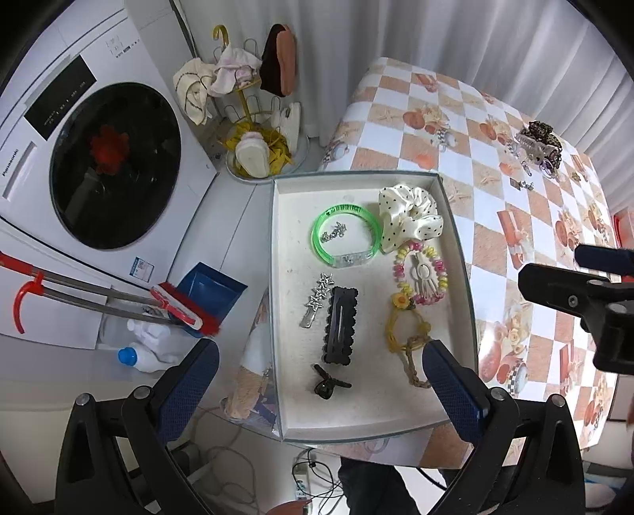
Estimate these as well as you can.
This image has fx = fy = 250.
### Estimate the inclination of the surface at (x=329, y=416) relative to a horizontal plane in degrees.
3 degrees

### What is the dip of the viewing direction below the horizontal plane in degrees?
70 degrees

